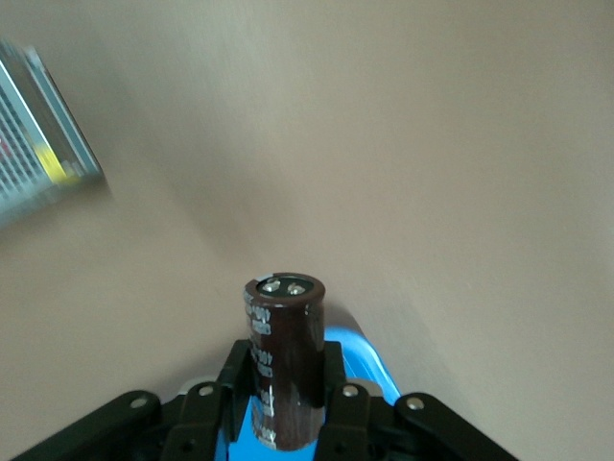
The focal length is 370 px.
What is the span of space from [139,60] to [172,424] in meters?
0.256

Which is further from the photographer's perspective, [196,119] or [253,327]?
[196,119]

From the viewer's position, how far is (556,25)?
27.3 cm

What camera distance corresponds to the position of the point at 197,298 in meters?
0.283

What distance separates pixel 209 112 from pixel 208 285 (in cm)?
12.9

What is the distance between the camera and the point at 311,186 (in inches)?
10.96

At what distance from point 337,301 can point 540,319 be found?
6.39 inches

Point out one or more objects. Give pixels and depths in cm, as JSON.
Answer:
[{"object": "dark brown cylindrical capacitor", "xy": [285, 369], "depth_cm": 13.3}]

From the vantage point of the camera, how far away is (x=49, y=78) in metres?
0.266

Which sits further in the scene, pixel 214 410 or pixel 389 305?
pixel 389 305

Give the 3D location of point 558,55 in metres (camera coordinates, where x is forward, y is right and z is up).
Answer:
(0.274, 0.185, 0.133)

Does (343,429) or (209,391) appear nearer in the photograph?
(343,429)

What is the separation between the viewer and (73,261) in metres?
0.278

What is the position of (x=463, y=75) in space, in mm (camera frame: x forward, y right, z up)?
(274, 114, 118)

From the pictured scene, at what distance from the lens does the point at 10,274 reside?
27.8 centimetres

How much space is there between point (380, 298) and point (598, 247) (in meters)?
0.175

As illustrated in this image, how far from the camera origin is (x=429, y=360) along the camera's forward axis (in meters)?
0.292

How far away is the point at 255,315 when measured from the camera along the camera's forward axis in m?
0.132
